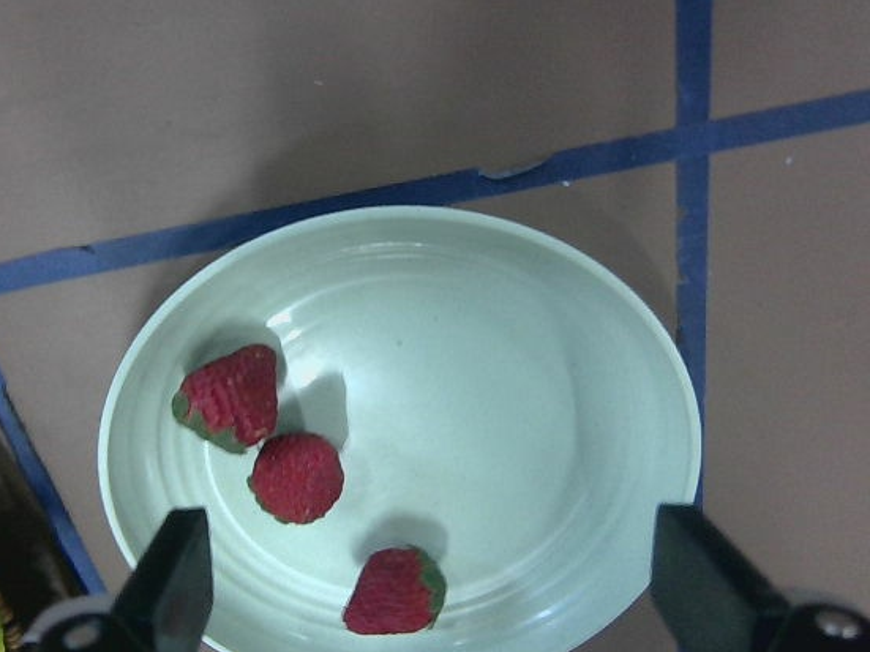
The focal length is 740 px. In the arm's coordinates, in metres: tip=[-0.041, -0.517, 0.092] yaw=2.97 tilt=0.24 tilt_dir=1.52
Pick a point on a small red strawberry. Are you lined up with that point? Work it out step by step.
Small red strawberry: at (398, 595)
Spot straight below the gripper: (408, 344)
Offset right in the image ≈ -0.006 m
Offset up in the image ≈ -0.090 m
Image right, in the arm's axes = (cos(yaw), sin(yaw)) = (cos(2.97), sin(2.97)) = (-0.985, 0.171)
Image up, in the arm's axes = (-sin(yaw), cos(yaw)) = (-0.171, -0.985)
Move = offset right × image right + offset up × image up = -0.006 × (-0.985, 0.171) + (-0.090) × (-0.171, -0.985) = (0.021, 0.088) m
Target = tip + move = (-0.041, -0.517) + (0.021, 0.088) = (-0.020, -0.429) m
Distance to move = √(0.021² + 0.088²) = 0.090 m
Lined up (within 0.02 m)? 0.090 ≥ 0.02, so no
